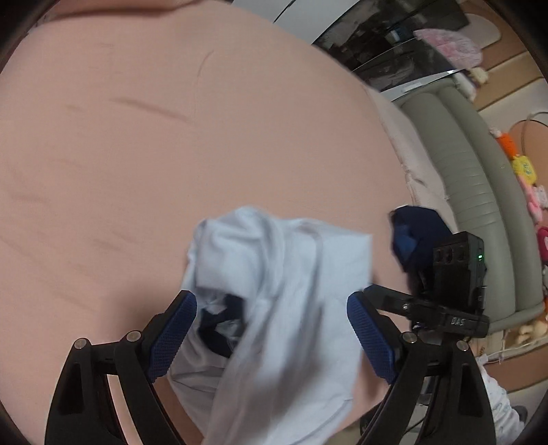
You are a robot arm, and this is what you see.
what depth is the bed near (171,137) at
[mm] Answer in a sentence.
From the lens, the bed near (171,137) is about 221 millimetres away.

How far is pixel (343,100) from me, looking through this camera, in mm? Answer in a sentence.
From the viewpoint of this photo, pixel (343,100) is 591 millimetres away.

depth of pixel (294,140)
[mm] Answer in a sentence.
Looking through the camera, pixel (294,140) is about 347 millimetres away.

